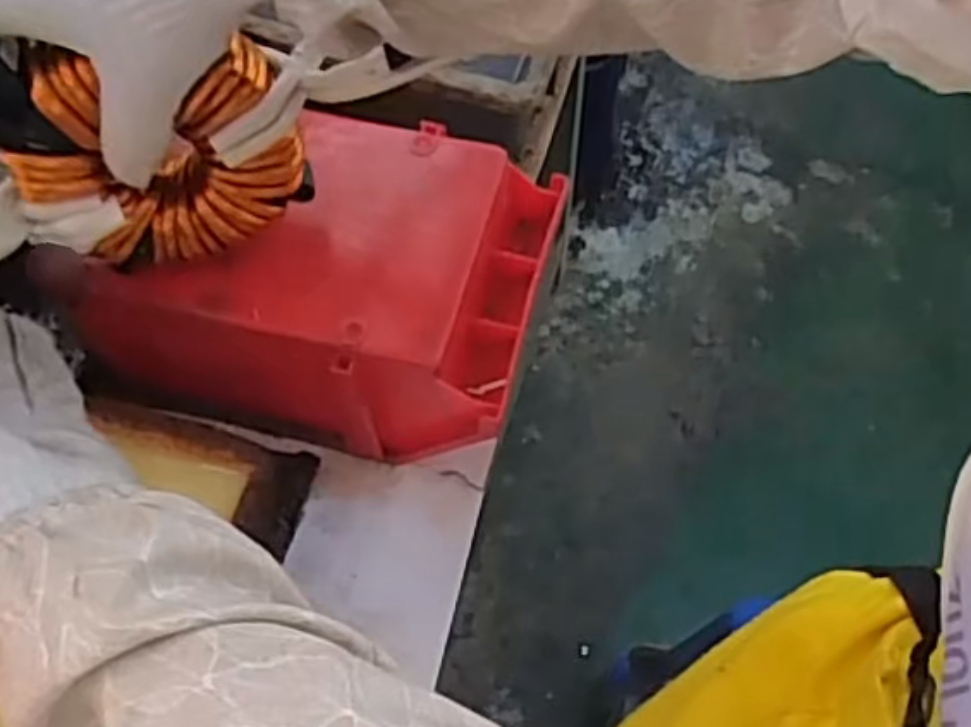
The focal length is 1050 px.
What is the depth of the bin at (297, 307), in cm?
56.2
